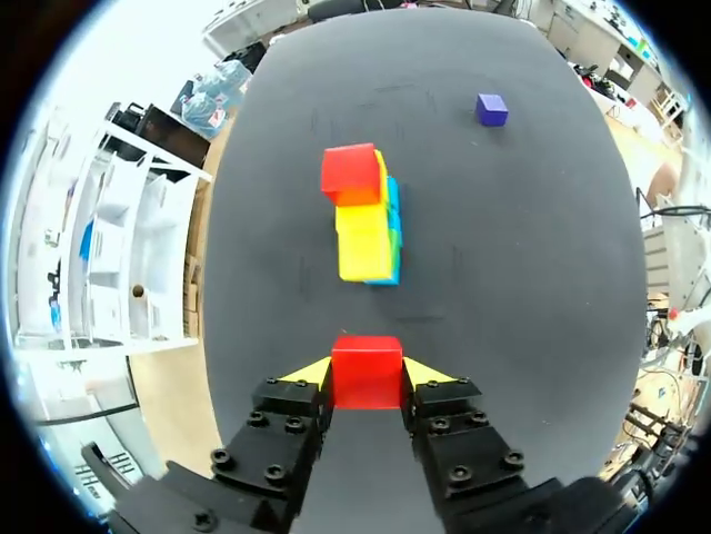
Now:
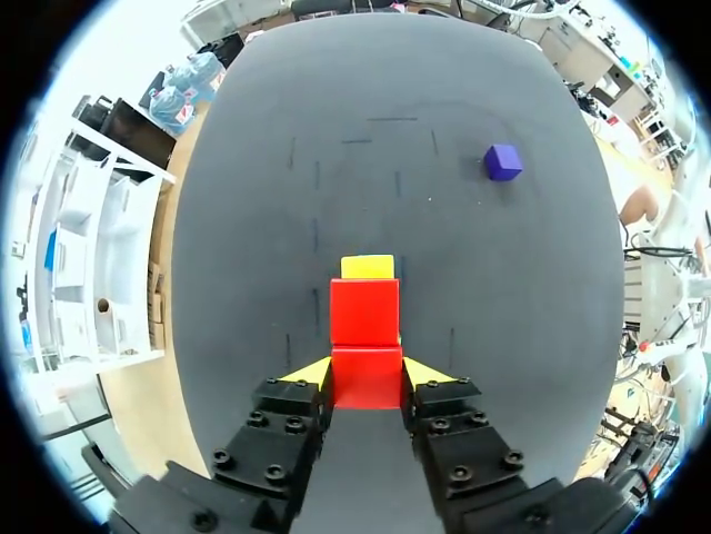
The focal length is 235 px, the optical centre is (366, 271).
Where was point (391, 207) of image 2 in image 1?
[395, 150]
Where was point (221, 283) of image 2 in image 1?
[250, 224]
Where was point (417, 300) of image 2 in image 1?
[420, 223]
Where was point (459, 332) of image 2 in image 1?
[463, 253]
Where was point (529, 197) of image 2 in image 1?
[523, 139]
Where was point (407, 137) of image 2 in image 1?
[407, 99]
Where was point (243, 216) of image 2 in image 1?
[273, 170]
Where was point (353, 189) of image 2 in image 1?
[363, 140]
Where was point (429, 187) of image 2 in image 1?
[427, 133]
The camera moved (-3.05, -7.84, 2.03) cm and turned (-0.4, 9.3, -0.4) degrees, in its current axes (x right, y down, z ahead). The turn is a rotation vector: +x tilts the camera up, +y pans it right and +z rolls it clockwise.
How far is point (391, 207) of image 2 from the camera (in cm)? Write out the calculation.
Same point in image 1: (395, 150)
Lens distortion: too large to triangulate
Depth by eye ~ 22.5 cm
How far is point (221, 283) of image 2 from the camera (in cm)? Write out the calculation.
Same point in image 1: (250, 224)
Lens distortion: too large to triangulate
Depth by eye ~ 23.1 cm
